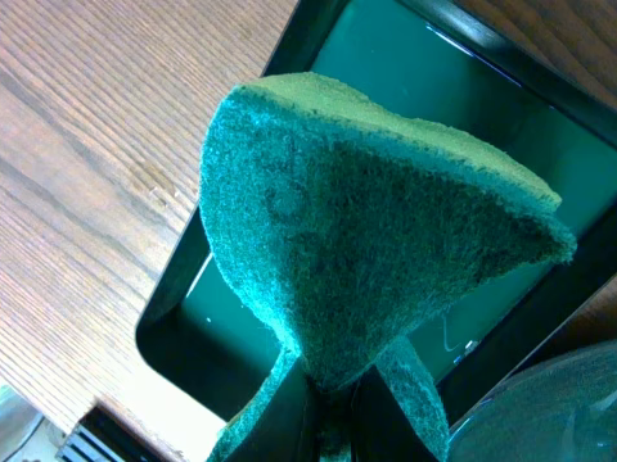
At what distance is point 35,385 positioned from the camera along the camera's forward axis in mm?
392

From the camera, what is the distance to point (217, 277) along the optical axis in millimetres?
292

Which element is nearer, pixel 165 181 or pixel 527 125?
pixel 527 125

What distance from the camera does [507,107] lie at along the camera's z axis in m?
0.21

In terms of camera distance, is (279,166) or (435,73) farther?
(435,73)

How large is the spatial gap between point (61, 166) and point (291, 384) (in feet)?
0.98

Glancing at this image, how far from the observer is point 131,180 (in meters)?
0.29

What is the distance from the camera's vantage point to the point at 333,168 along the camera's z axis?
0.07 meters

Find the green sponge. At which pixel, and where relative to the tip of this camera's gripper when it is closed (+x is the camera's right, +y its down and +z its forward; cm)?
(356, 218), offset (0.4, -3.6, -2.4)

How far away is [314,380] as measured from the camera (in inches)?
3.19

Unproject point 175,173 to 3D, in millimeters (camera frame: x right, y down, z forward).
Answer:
(-88, -38, 283)

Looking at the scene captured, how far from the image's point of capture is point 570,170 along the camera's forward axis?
0.681 ft

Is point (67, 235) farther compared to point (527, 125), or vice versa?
point (67, 235)

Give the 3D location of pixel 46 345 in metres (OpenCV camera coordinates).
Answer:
(-0.226, 0.100, 0.371)

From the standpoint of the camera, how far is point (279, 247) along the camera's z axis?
7.9 centimetres

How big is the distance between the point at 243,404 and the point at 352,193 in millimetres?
261

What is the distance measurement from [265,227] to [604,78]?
0.673 feet

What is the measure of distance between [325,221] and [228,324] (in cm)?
24.6
